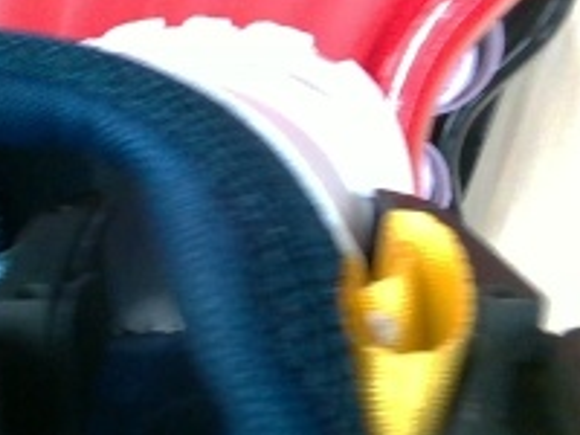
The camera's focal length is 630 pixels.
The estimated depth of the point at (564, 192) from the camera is 44.3 centimeters.
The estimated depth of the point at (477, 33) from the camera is 15.5 centimeters.
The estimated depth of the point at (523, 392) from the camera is 8.1 centimeters.
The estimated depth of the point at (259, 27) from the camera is 15.7 centimeters.
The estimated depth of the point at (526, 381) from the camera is 8.1 centimeters.
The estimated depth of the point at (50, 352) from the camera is 7.0 centimeters.
